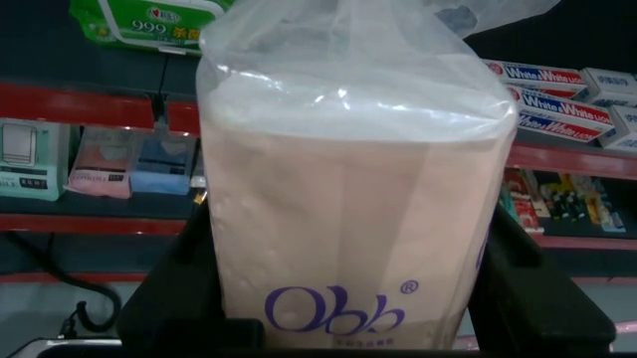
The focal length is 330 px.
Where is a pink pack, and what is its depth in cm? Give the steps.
Position in the image: (98, 178)
Edges: (76, 159), (130, 165)
Span in pixels = sqrt((130 - 76)^2 + (165 - 159)^2) = 54 px
Physical span ≈ 10.5 cm
Depth = focal length * physical span / span in pixels = 330 * 10.5 / 54 = 64.2 cm
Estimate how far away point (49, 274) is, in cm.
91.0
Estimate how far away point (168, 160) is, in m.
0.706
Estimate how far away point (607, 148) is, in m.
0.493
